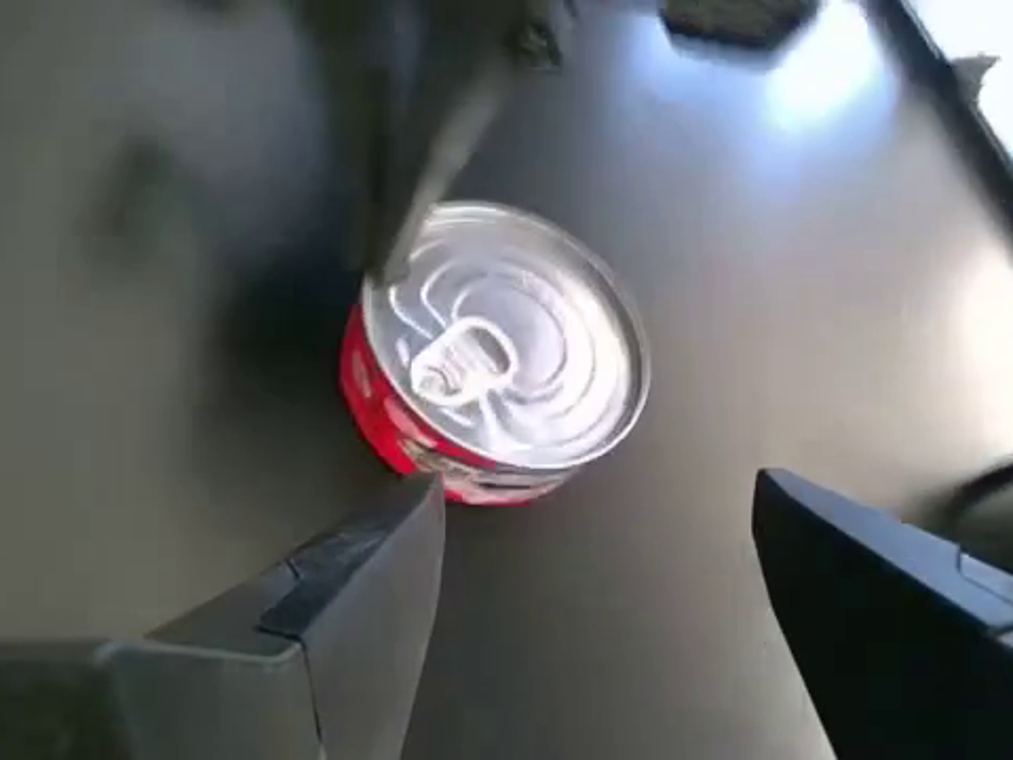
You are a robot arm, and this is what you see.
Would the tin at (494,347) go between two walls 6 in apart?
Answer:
yes
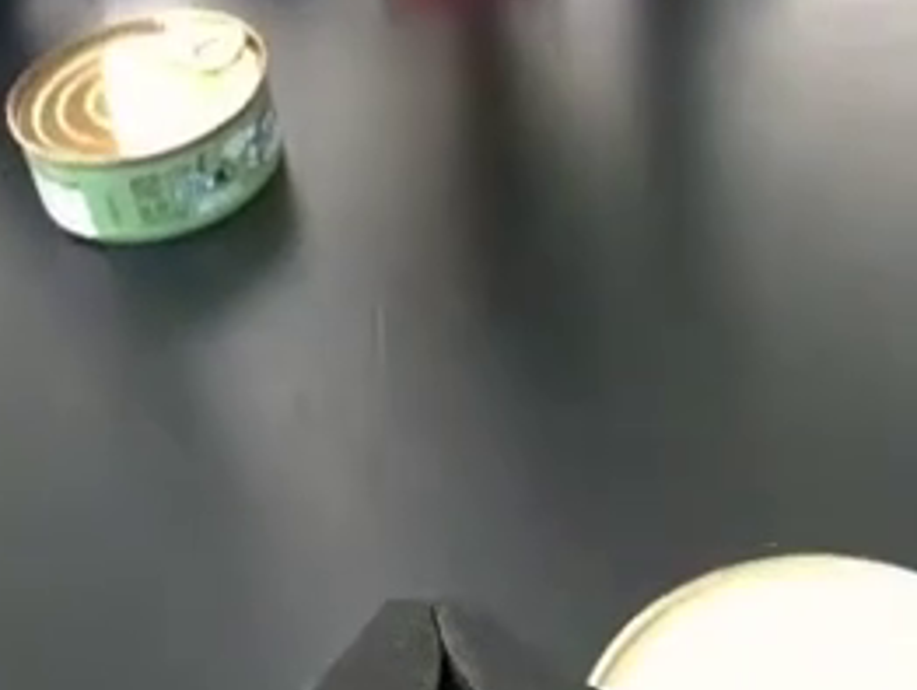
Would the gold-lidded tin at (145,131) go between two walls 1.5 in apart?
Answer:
no
